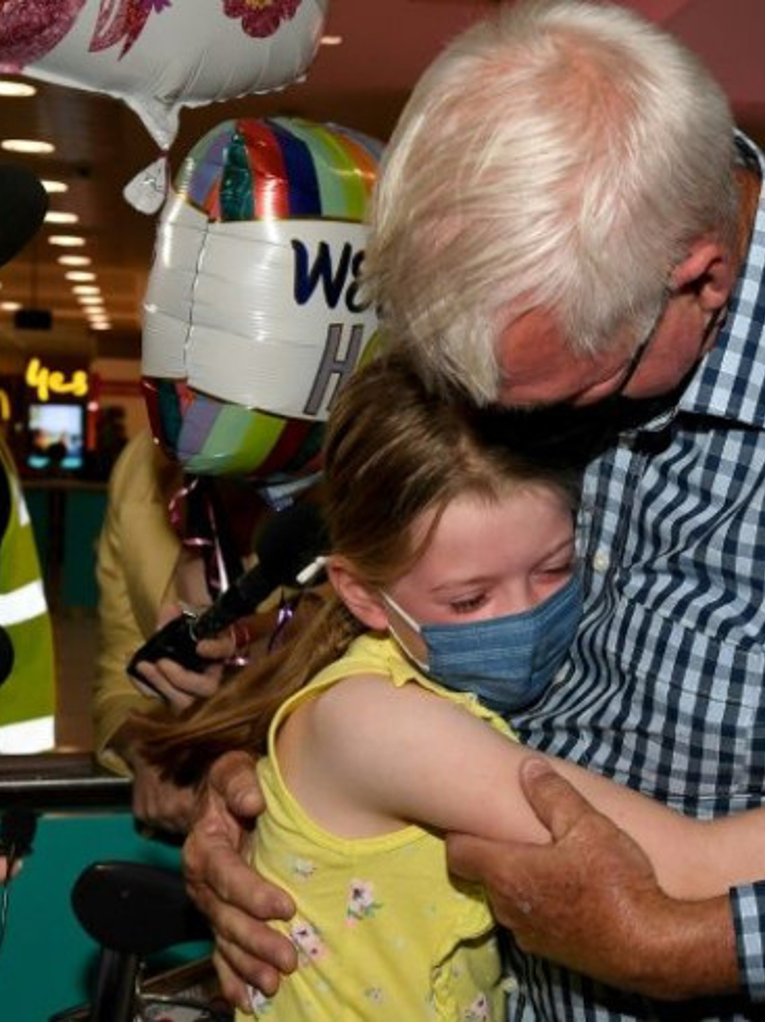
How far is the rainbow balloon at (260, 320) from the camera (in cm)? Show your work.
Endpoints: (270, 116), (249, 479)
Real size ≈ 39.5 cm
Apparent size = √((270 - 249)² + (479 - 116)²) = 364 px
Focal length ≈ 1700 px
Depth = focal length × real size / apparent size = 1700 × 39.5 / 364 = 184.5 cm
